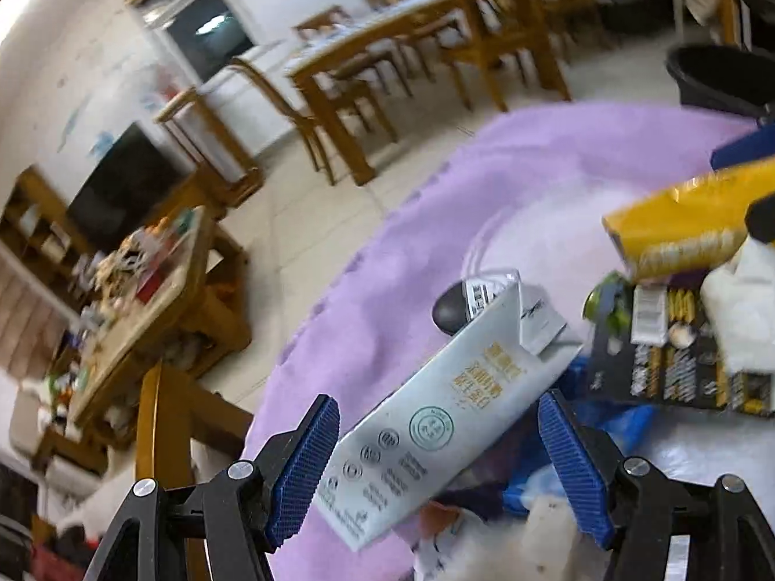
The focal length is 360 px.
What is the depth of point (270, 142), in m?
2.714
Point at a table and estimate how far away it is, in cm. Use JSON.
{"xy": [388, 279], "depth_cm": 22.7}
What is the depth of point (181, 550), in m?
0.054
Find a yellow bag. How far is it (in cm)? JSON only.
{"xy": [689, 221], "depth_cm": 11.5}
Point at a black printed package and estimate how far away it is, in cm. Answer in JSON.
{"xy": [678, 362], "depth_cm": 11.2}
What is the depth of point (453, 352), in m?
0.123
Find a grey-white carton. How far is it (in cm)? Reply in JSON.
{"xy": [446, 414], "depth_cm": 11.8}
